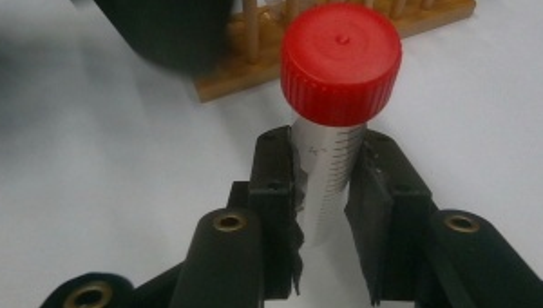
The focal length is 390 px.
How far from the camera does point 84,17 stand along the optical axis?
1.123ft

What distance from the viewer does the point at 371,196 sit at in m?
0.080

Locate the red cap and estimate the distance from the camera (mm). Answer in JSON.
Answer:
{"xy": [341, 60], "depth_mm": 54}

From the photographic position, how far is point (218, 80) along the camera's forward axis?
0.275m

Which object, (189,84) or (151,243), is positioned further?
(189,84)

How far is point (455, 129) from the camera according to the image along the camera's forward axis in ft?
0.862

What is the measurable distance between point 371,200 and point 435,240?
0.017 meters

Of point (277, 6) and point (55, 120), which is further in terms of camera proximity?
point (277, 6)

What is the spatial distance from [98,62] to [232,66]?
111 mm

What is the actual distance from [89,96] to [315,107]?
27.3 cm

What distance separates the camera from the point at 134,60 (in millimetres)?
309

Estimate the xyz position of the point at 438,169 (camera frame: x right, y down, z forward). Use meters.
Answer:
(0.106, 0.010, 0.246)

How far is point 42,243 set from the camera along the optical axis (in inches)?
8.99

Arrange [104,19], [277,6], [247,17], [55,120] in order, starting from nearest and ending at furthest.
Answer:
[247,17] → [55,120] → [277,6] → [104,19]

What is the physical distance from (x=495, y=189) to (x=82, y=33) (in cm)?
33.3

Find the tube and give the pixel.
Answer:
(335, 6)

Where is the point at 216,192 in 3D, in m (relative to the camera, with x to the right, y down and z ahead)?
(-0.033, 0.024, 0.242)

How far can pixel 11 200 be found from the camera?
0.245m

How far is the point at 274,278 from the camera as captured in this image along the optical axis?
8.2 centimetres
